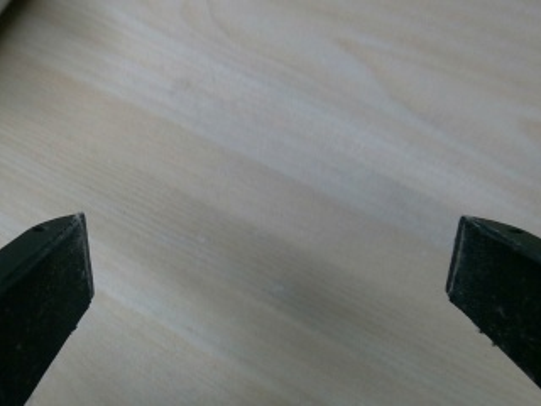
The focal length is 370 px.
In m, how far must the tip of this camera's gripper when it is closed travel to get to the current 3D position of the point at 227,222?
0.05

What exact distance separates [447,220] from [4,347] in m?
0.15

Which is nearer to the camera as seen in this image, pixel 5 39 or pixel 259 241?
pixel 259 241

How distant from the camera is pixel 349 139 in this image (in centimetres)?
16.5

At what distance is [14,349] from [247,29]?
0.535 ft

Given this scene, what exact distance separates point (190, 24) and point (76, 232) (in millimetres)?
135

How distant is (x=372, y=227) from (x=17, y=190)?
0.16 m

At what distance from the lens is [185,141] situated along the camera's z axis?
0.542ft

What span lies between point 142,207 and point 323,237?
80mm

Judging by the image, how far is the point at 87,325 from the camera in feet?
0.49

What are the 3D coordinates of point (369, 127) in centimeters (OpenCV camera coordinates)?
(4.3, -3.3, 16.6)

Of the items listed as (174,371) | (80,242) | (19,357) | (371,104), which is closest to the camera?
(19,357)

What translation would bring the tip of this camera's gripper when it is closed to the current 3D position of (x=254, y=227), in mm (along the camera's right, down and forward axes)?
(-5, 4, 44)

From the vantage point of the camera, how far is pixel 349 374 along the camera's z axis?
14.5 centimetres

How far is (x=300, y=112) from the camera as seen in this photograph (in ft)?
0.55

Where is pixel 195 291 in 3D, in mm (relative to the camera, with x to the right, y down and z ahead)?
(-32, 37, 152)

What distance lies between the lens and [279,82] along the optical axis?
6.71 inches

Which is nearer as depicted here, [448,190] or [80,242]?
[80,242]

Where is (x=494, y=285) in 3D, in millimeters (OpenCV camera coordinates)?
(48, 18, 83)

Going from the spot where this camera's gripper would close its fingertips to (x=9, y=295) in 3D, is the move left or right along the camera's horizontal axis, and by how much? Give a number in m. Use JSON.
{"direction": "left", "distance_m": 0.042}

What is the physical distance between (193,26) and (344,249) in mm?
128

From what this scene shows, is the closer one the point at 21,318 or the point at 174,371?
the point at 21,318

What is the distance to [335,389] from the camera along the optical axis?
0.473 ft

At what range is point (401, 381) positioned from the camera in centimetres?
14.5

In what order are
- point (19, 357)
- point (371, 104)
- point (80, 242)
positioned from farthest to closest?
point (371, 104) > point (80, 242) > point (19, 357)

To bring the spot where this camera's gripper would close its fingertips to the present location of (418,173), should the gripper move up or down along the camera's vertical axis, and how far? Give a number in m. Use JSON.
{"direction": "up", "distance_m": 0.019}

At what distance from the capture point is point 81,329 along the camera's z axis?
0.15 m
